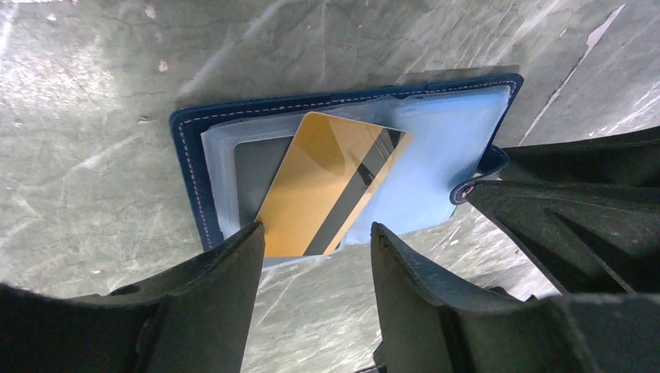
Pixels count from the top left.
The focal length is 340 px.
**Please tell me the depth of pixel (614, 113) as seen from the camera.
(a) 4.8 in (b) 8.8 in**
b

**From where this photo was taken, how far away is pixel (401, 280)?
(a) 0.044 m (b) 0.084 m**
b

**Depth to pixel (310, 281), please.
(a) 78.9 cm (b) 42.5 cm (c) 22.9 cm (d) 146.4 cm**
c

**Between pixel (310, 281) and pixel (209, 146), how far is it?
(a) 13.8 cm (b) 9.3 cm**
a

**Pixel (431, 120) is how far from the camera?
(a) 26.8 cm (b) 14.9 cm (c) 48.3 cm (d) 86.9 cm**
b

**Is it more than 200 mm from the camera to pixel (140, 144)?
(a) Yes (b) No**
b

